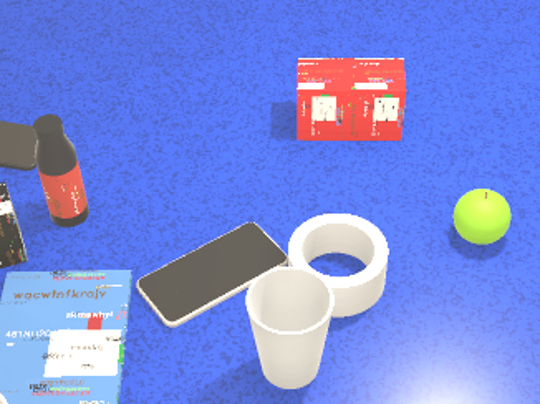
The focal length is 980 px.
What distance is the bottle at pixel x=60, y=173 from the camera at?
[A] 105.6 cm [B] 58.0 cm [C] 350.2 cm [D] 192.3 cm
A
What depth does the camera see the phone at pixel x=211, y=274 at?
[A] 157.1 cm [B] 70.3 cm [C] 105.1 cm
C
Measured from the camera, is the surface at x=355, y=22 farther than the box at pixel x=350, y=98?
[A] No [B] Yes
B
